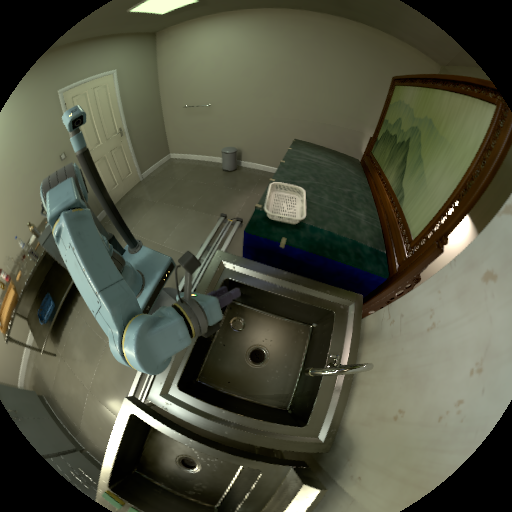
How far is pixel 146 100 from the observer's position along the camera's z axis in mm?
1667

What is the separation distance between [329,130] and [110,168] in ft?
10.46

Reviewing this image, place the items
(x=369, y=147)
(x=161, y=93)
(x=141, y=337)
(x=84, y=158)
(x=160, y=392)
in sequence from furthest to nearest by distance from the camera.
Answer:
(x=161, y=93)
(x=369, y=147)
(x=160, y=392)
(x=84, y=158)
(x=141, y=337)

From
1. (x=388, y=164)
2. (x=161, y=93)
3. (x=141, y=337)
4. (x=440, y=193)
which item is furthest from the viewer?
(x=161, y=93)

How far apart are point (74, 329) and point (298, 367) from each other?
222.3 cm

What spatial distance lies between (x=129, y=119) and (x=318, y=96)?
2720mm

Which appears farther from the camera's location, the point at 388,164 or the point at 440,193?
the point at 388,164

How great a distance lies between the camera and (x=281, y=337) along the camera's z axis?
2.829 feet

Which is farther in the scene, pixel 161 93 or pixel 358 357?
pixel 161 93

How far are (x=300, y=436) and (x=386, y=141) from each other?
7.416 ft

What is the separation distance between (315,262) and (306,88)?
2238 mm

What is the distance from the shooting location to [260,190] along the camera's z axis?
2.38 m

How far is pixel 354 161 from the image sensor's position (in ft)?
5.67

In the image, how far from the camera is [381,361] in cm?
40.8

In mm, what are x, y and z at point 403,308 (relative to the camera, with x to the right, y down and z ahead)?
(473, 168, 411)

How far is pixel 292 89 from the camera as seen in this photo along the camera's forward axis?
152.4 centimetres

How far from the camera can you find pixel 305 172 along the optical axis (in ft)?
4.49

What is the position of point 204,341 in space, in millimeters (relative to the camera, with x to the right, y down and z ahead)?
(-227, 377, 696)

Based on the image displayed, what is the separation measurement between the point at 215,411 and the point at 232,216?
6.254ft

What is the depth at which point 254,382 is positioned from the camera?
2.365 ft

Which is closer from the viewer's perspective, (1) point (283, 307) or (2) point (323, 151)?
(1) point (283, 307)

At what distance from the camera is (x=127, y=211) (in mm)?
2038

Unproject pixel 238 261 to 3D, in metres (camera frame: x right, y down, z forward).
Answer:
(-0.077, 0.024, 0.771)
